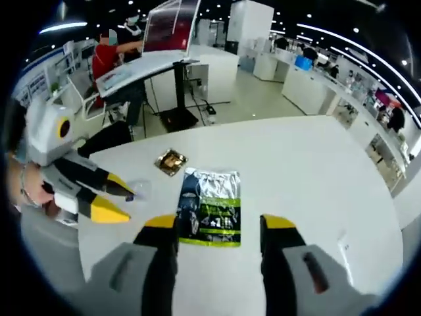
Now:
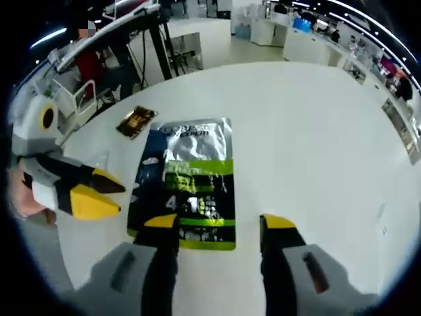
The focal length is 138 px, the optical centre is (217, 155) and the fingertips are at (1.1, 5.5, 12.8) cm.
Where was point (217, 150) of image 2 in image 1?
[231, 192]
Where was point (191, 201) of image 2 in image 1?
[217, 220]
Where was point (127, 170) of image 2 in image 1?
[169, 198]
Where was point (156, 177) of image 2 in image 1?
[194, 205]
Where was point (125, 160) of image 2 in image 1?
[167, 191]
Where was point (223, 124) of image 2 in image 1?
[235, 175]
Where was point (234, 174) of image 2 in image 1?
[241, 207]
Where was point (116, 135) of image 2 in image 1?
[155, 170]
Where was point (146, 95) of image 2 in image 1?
[175, 139]
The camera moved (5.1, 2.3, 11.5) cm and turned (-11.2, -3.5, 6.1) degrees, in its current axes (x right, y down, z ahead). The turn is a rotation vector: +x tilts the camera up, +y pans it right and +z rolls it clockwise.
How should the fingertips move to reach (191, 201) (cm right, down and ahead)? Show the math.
In image 1: (217, 220)
Lens distortion: too large to triangulate
Depth by eye ≈ 13.7 cm
Right of the camera ≈ -2.7 cm
Down from the camera ≈ 4.9 cm
From the fingertips = (right, down, depth) − fingertips = (-2.7, 4.9, 13.7) − (1.1, 5.5, 12.8) = (-3.8, -0.6, 0.9) cm
Between the fingers? maybe
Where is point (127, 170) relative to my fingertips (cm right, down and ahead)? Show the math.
In image 1: (169, 198)
Lens distortion: too large to triangulate
Depth by eye ≈ 15.8 cm
Right of the camera ≈ -12.3 cm
Down from the camera ≈ 2.1 cm
From the fingertips = (right, down, depth) − fingertips = (-12.3, 2.1, 15.8) − (1.1, 5.5, 12.8) = (-13.4, -3.4, 3.0) cm
Between the fingers? no
